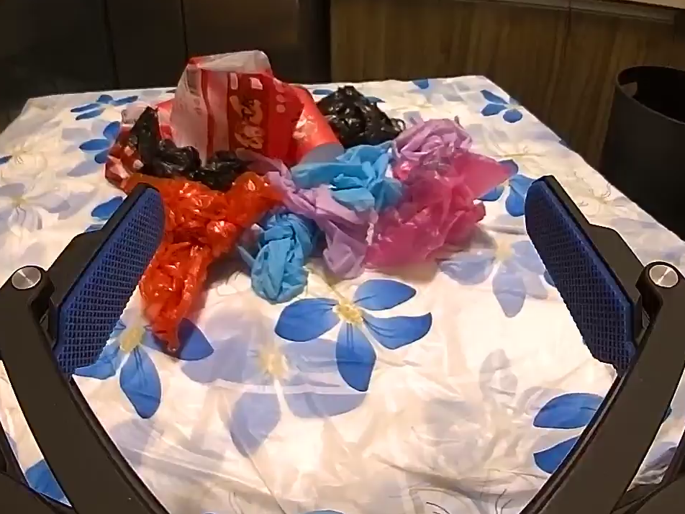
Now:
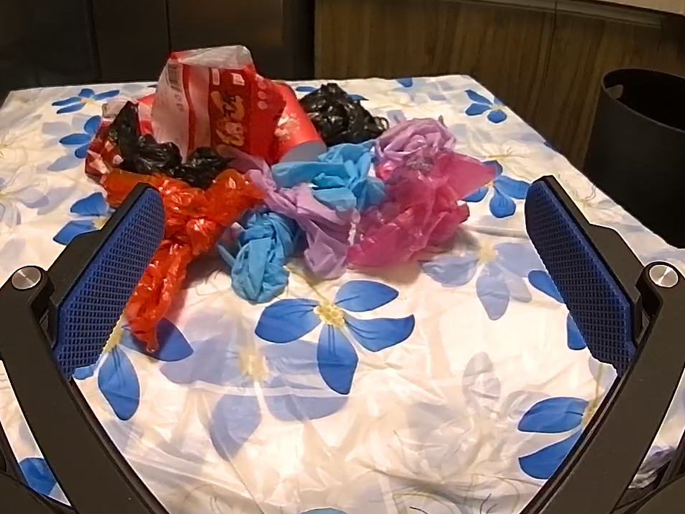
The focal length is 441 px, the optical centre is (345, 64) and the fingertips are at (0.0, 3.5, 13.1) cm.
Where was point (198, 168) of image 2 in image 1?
[217, 171]
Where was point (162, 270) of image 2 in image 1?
[183, 271]
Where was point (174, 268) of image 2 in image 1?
[195, 269]
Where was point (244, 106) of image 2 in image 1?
[262, 110]
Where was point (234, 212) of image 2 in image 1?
[253, 214]
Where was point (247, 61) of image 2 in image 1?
[265, 65]
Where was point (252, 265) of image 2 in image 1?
[271, 265]
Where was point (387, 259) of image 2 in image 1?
[405, 258]
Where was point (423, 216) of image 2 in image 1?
[440, 215]
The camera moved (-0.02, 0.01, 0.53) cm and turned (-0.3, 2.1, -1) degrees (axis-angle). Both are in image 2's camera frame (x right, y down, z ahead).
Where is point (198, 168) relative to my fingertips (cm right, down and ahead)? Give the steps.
Match in image 1: (217, 171)
Lens distortion: small
With the camera's turn undone = (217, 171) rotated by (0.3, -2.1, 1) degrees = (198, 167)
Shift in y = 167 - 168 = -1 px, too small to triangulate
Depth ≈ 33.2 cm
Right of the camera ≈ -11.8 cm
Down from the camera ≈ 8.3 cm
From the fingertips = (right, down, depth) - fingertips = (-11.8, 8.3, 33.2) - (0.0, 3.5, 13.1) = (-11.8, 4.8, 20.1) cm
If I closed now, would that point be between the fingertips? no
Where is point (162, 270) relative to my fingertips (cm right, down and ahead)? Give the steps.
Match in image 1: (183, 271)
Lens distortion: too large to triangulate
Depth ≈ 24.0 cm
Right of the camera ≈ -11.6 cm
Down from the camera ≈ 13.1 cm
From the fingertips = (right, down, depth) - fingertips = (-11.6, 13.1, 24.0) - (0.0, 3.5, 13.1) = (-11.6, 9.6, 10.9) cm
If I closed now, would that point be between the fingertips? no
